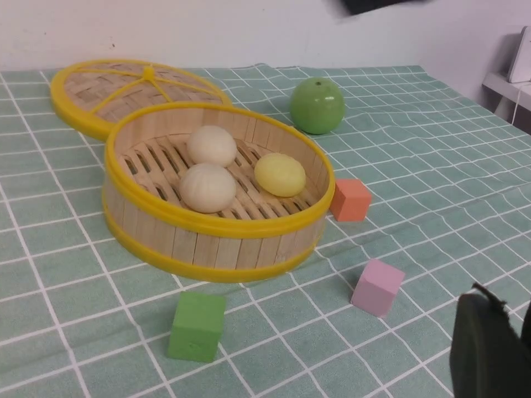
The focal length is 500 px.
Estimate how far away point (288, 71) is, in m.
0.89
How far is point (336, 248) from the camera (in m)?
0.52
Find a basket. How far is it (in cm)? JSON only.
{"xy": [207, 228], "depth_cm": 40.2}
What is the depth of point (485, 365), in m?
0.09
